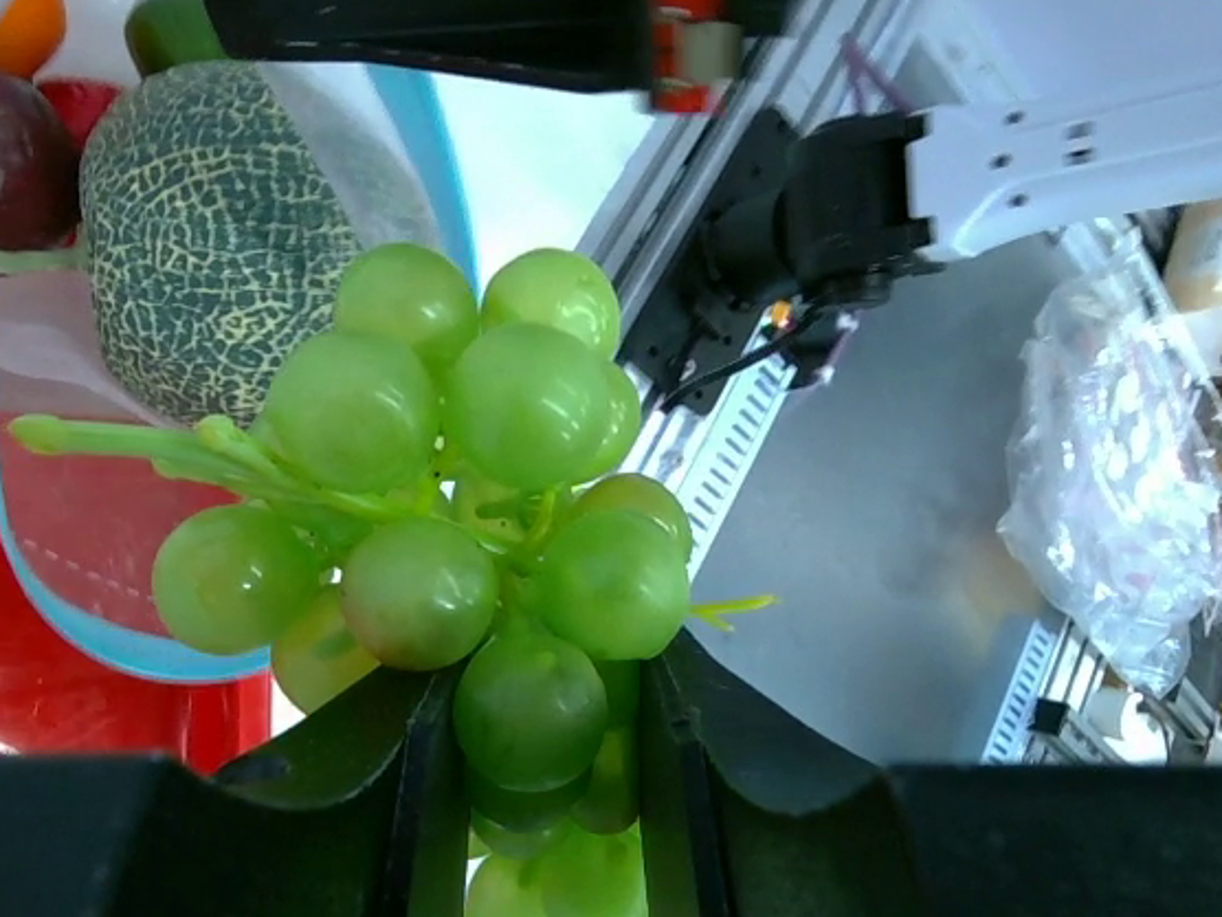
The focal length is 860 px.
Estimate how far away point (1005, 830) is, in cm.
3.2
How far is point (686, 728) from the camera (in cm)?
8.3
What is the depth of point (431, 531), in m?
0.106
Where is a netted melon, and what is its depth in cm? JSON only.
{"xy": [220, 229], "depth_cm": 22.9}
